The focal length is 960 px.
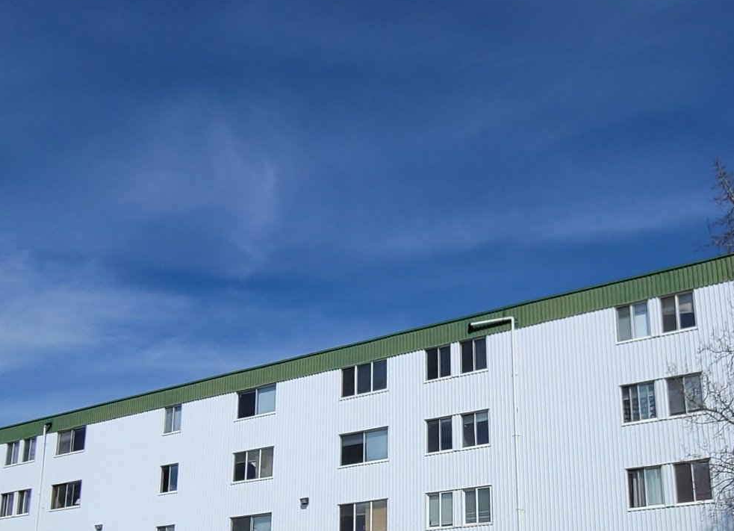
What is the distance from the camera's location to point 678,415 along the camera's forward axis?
30.1 m

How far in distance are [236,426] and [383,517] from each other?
9.32m

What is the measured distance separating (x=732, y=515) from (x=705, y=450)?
2.20 metres

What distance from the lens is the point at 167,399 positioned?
45844 millimetres

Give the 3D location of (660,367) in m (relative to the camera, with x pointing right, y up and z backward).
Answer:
(9.68, -3.37, -31.08)

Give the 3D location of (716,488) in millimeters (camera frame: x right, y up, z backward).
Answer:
(10662, -6798, -28371)

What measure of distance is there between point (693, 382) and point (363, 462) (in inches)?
540

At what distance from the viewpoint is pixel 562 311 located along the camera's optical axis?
112 ft

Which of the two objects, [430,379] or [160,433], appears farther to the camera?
[160,433]

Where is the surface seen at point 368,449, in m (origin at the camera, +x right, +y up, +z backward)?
(0.07, -7.36, -37.87)

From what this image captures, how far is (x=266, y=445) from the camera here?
41262mm

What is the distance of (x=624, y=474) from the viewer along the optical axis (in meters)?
30.6

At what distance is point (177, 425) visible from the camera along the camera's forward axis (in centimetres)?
4519

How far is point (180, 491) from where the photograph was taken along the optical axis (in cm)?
4340

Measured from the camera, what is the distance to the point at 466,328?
120 feet

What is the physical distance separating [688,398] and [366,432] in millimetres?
13351

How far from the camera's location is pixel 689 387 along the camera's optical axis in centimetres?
3016

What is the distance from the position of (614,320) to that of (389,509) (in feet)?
37.0

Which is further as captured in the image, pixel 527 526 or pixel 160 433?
pixel 160 433

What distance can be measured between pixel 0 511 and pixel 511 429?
31189 millimetres
